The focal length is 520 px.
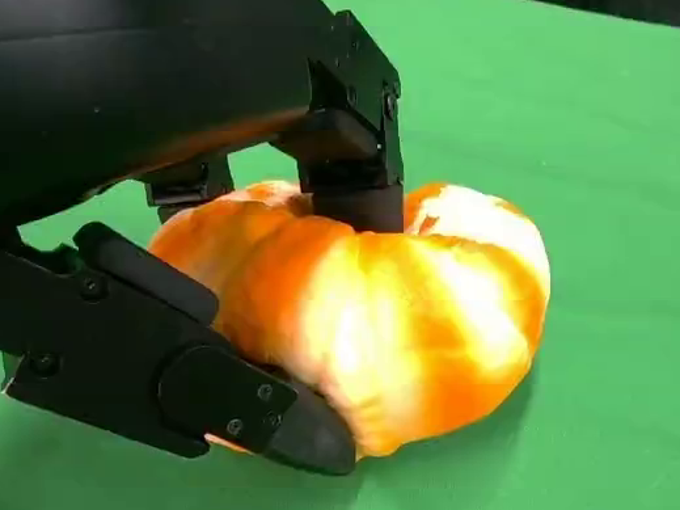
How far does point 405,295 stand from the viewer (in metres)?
0.121

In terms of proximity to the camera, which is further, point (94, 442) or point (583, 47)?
point (583, 47)

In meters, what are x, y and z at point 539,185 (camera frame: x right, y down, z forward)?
(0.091, -0.032, 0.239)

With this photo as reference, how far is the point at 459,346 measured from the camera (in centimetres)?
12.0

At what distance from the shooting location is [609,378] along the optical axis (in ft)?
0.528

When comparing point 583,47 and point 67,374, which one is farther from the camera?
point 583,47

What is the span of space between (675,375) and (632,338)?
16 millimetres

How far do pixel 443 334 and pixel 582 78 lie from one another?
0.934ft

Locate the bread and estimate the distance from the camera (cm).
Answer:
(419,311), 12.0 cm

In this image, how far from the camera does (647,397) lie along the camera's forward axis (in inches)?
6.15

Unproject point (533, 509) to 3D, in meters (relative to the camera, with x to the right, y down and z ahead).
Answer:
(0.049, 0.065, 0.131)

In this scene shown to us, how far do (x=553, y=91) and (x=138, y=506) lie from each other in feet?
1.017

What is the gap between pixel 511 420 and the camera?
14.9cm

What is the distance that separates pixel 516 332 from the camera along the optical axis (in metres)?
0.127

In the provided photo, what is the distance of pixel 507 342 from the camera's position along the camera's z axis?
0.125m

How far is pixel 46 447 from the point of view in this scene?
13.6 cm

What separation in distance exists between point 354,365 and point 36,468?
91mm

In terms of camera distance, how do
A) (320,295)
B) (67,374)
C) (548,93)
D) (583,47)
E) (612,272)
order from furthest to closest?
1. (583,47)
2. (548,93)
3. (612,272)
4. (320,295)
5. (67,374)
